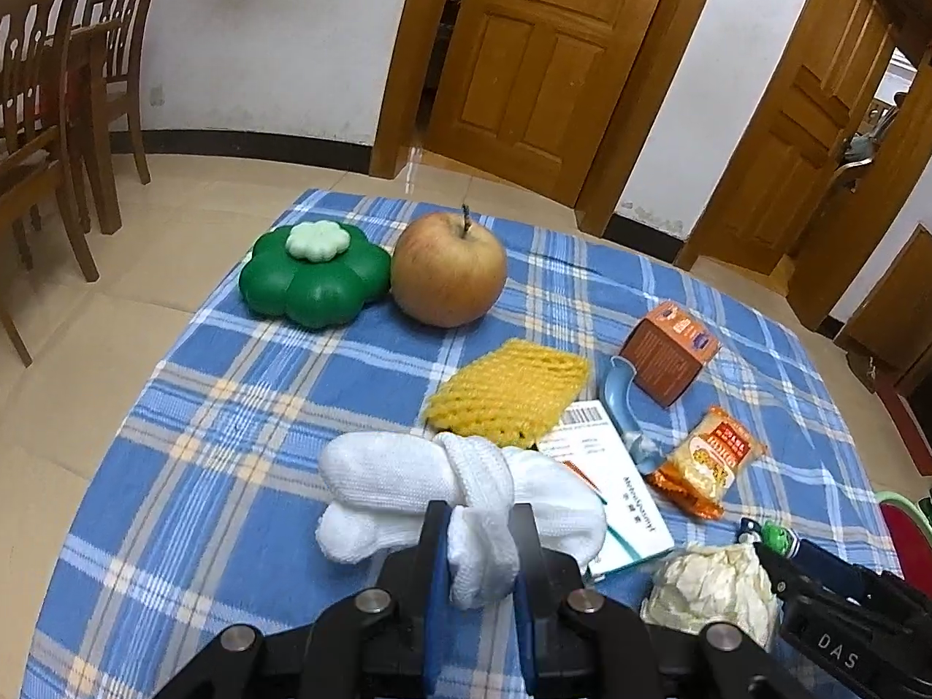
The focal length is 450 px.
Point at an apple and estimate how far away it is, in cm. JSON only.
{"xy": [448, 274], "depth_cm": 23.1}
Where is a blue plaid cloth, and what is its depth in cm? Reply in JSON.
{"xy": [188, 537], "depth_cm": 14.7}
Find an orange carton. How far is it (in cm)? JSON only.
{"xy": [667, 347], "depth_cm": 25.6}
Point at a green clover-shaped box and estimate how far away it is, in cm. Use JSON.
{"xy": [314, 293], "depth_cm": 22.9}
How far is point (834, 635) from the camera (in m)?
0.11
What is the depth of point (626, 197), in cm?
160.6
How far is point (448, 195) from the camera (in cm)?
164.2
